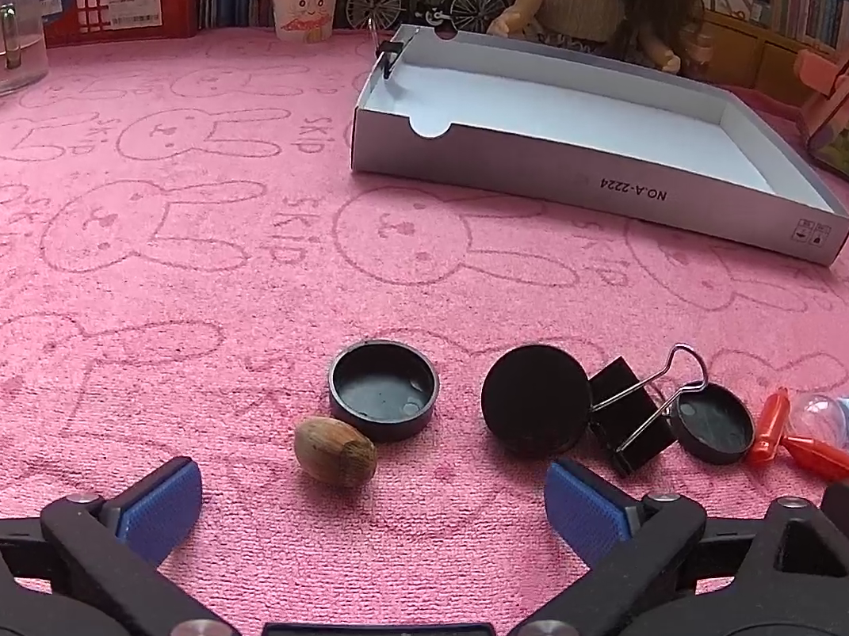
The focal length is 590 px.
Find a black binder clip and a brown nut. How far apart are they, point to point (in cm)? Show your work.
Black binder clip: at (632, 411), depth ≈ 17.2 cm
Brown nut: at (334, 451), depth ≈ 15.5 cm
Difference across the image ≈ 9.2 cm
Depth difference = 17.2 − 15.5 = 1.7 cm
Total distance = √(difference across the image² + depth difference²) = √(9.2² + 1.7²) = 9.4 cm
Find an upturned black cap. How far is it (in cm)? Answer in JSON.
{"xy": [383, 390], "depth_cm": 18.7}
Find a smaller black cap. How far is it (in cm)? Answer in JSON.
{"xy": [713, 424], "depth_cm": 18.6}
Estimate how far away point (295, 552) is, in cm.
14.9
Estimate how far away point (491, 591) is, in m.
0.143
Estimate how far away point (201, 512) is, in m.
0.154
